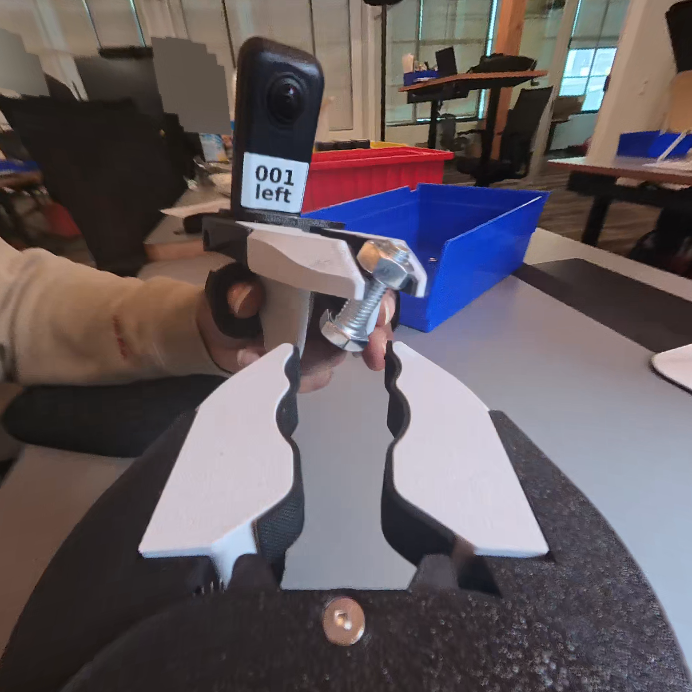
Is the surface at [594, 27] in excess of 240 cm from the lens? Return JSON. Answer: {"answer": true}
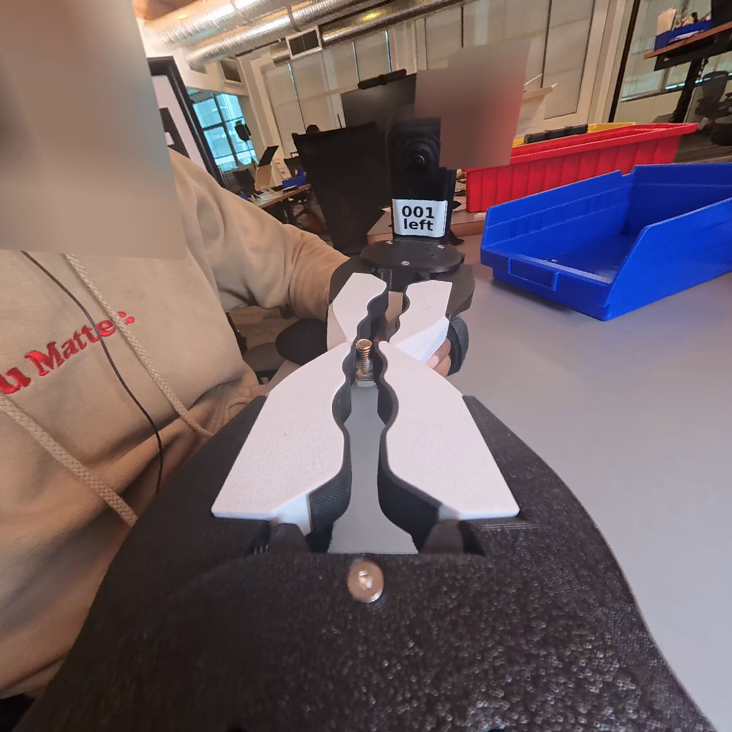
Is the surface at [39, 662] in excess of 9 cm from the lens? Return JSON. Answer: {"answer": true}
